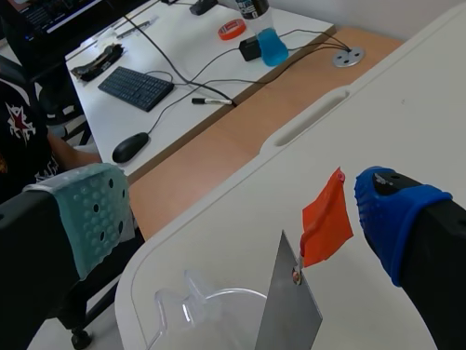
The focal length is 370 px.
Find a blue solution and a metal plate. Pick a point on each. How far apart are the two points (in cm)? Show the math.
Blue solution: pixel (273, 49), depth ≈ 89.5 cm
Metal plate: pixel (343, 59), depth ≈ 82.4 cm
Difference across the image ≈ 16.5 cm
Depth difference = 89.5 − 82.4 = 7.1 cm
Distance = √(difference across the image² + depth difference²) = √(16.5² + 7.1²) = 18.0 cm
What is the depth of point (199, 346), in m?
0.276
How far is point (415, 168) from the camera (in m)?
0.308
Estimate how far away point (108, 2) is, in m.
1.034
